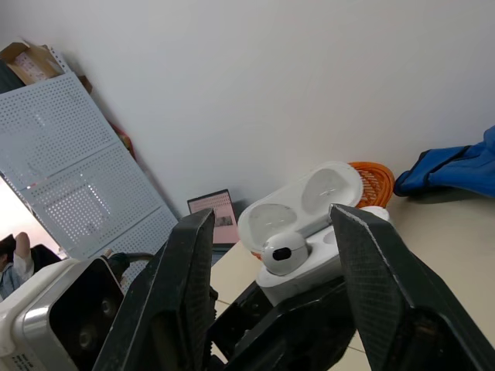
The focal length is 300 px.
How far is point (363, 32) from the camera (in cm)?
51.8
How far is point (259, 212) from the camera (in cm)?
12.5
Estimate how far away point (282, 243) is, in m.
0.105
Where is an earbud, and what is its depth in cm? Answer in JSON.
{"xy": [286, 251], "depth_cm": 10.4}
